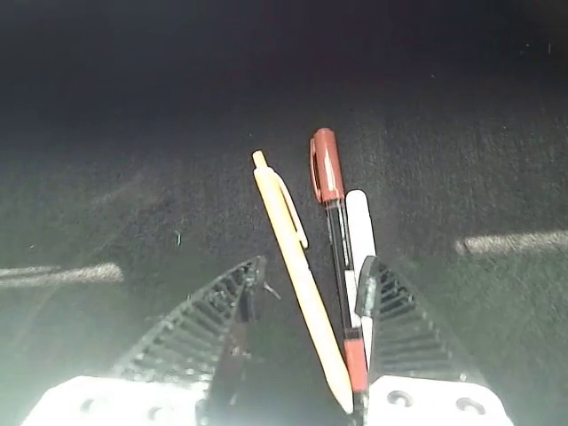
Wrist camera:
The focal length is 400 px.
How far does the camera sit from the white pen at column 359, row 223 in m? 0.217 m.
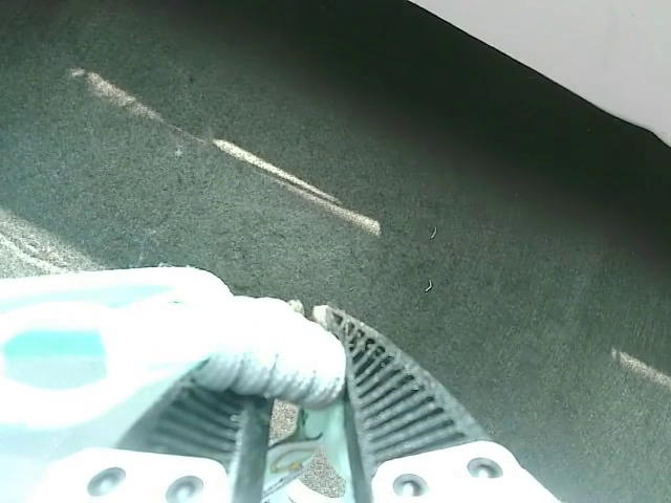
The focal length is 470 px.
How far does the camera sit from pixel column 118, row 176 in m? 0.310 m.
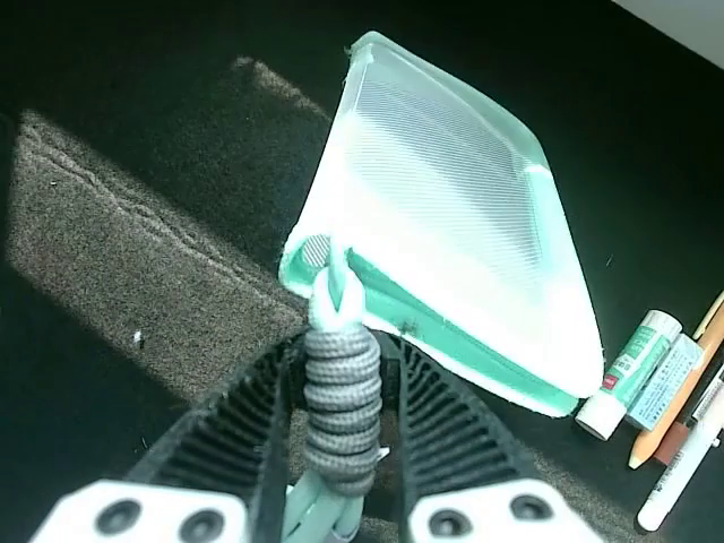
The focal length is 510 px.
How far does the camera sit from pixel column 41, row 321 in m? 0.306 m.
